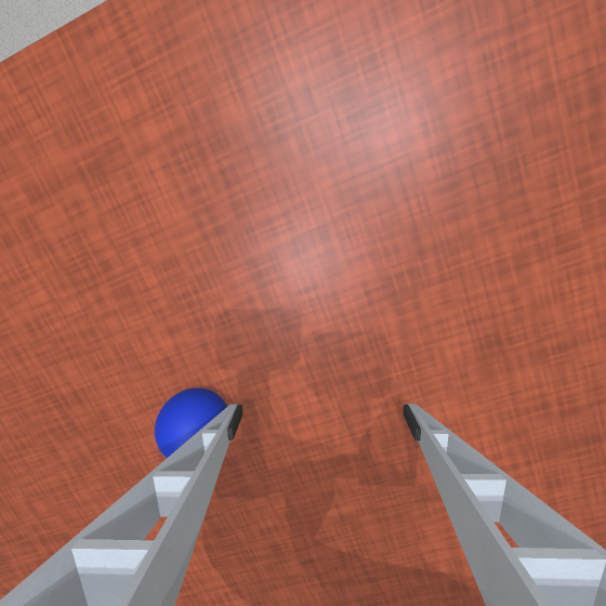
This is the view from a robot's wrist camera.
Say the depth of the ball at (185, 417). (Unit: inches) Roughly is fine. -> I'd say 5 inches.
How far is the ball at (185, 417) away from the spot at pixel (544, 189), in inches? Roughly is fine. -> It comes to 6 inches.
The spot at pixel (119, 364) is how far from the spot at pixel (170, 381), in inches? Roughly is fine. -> Somewhere around 1 inch.
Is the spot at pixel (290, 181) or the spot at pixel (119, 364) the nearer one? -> Going with the spot at pixel (290, 181).
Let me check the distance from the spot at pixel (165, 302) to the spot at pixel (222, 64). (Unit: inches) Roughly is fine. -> The distance is about 4 inches.
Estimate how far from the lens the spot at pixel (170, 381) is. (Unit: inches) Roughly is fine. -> Maybe 6 inches.
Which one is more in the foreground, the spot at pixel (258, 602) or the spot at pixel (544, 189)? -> It looks like the spot at pixel (544, 189) is nearer.
